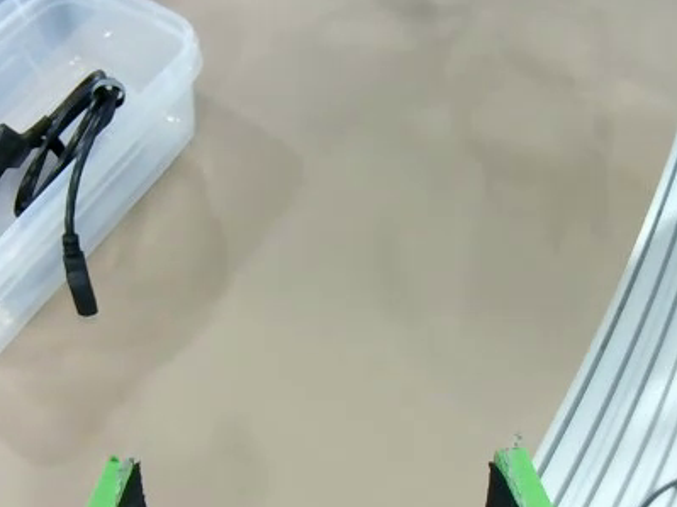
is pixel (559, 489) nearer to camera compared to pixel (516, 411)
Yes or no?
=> no
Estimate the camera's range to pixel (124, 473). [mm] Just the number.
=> 127
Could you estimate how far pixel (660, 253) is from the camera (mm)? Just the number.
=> 670
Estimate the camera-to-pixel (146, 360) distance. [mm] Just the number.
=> 448
